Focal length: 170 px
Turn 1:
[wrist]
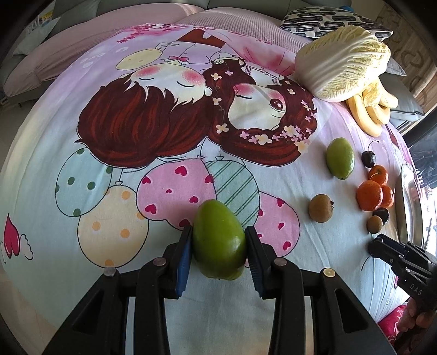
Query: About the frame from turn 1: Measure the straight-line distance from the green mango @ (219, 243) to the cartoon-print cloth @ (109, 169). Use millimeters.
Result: 104
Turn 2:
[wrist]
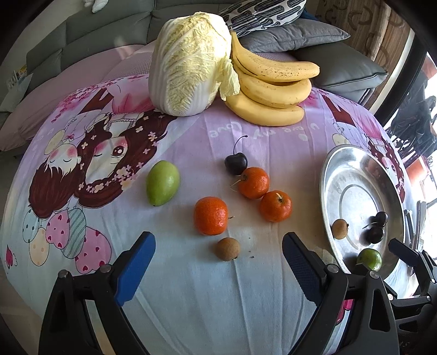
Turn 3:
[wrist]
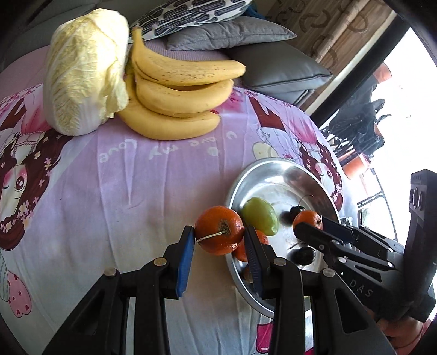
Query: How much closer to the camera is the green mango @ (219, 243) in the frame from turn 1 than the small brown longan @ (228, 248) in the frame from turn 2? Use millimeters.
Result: 61
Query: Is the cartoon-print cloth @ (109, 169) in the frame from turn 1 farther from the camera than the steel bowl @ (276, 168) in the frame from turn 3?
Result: no
